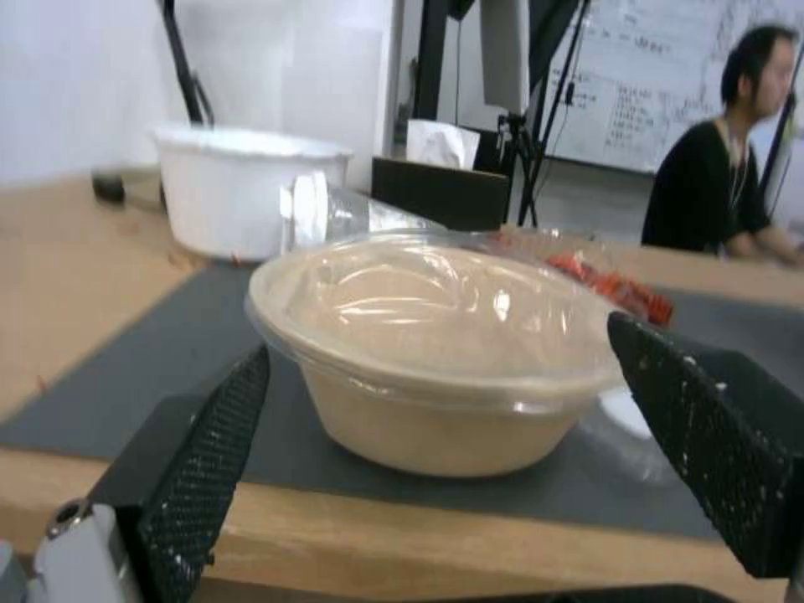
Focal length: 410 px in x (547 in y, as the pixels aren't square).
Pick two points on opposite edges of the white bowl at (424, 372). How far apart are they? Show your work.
Actual size ≈ 12.7 cm
Opposite edges: (398, 467), (459, 249)
Size in the image = √((459 - 398)² + (467 - 249)²) = 226 px
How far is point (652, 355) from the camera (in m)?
0.10
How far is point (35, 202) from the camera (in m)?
0.51
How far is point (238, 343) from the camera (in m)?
0.30
